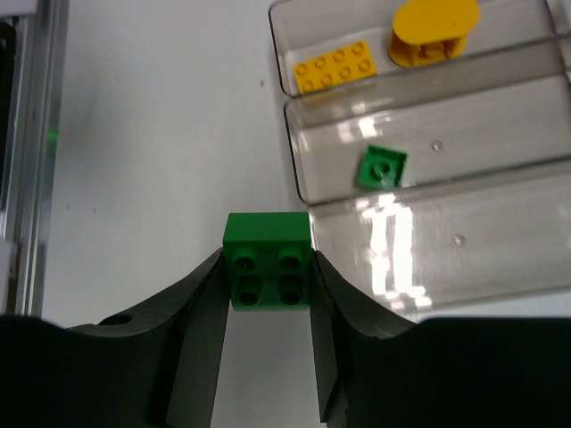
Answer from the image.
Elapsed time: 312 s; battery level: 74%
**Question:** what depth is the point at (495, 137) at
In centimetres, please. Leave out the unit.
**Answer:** 28.0

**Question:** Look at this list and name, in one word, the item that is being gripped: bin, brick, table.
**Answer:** Brick

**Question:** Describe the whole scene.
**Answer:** A gripper with dark fingers holds a green toy brick above a pale surface. To the right are clear compartments, some of them holding yellow and green toy pieces. Along the left edge there is a metallic frame-like object.

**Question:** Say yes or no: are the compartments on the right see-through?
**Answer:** Yes, the compartments on the right are see-through.

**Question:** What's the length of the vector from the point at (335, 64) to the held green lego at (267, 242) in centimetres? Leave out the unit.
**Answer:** 21.5

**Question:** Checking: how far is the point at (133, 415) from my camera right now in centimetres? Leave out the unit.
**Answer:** 5.9

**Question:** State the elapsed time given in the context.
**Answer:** The elapsed time is 312 s.

